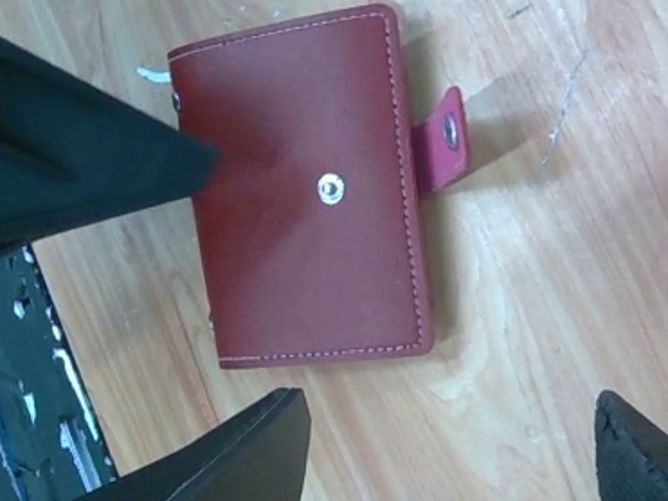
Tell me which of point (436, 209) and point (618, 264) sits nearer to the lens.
It's point (618, 264).

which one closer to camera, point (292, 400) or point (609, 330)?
Point (292, 400), it seems.

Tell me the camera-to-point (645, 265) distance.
About 199 mm from the camera.

